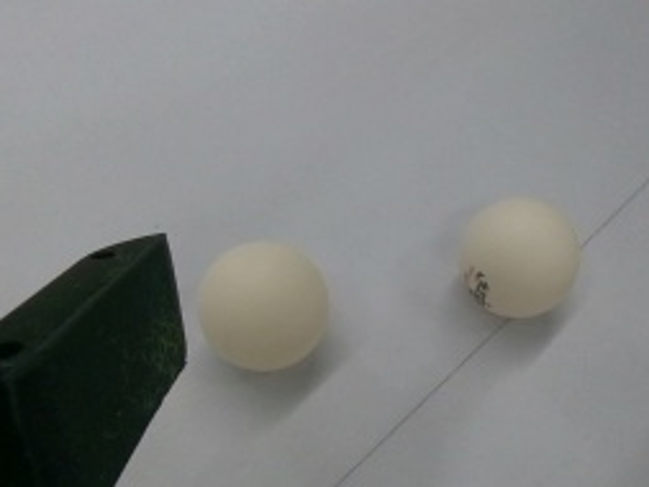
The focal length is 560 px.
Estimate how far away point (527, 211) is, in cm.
17.7
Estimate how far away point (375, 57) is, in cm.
26.1
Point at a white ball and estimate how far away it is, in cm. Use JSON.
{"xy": [262, 293], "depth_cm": 15.8}
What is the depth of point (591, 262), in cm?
21.4
